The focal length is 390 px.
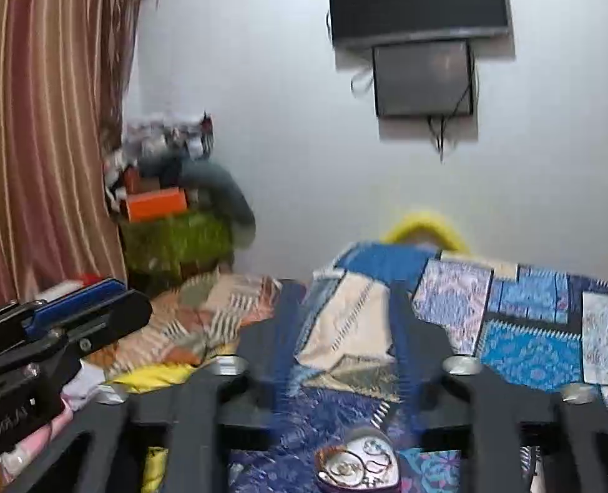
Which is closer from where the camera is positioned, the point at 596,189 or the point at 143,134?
the point at 596,189

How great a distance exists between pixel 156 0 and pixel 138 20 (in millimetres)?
198

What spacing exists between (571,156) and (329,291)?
3.660ft

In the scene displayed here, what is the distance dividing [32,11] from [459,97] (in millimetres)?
2074

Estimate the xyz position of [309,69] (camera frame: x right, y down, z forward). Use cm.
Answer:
(1.7, -78.9, 160.0)

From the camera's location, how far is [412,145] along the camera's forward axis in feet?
4.937

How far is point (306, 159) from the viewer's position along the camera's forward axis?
175.3 cm

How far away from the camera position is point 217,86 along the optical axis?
185.6 centimetres

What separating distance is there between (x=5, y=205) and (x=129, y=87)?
1097 millimetres

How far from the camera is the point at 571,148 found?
3.913ft

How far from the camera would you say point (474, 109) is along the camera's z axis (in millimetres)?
1328

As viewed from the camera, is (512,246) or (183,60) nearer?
(512,246)

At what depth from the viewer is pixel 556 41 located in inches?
42.42

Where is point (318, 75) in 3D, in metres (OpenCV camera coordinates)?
(0.057, -0.756, 1.589)

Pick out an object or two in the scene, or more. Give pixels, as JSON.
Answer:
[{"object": "reddish-brown cord bracelet", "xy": [344, 462]}]

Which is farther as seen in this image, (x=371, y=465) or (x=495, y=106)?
(x=495, y=106)

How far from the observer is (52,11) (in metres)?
1.426

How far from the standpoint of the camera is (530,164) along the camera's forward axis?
1298 mm
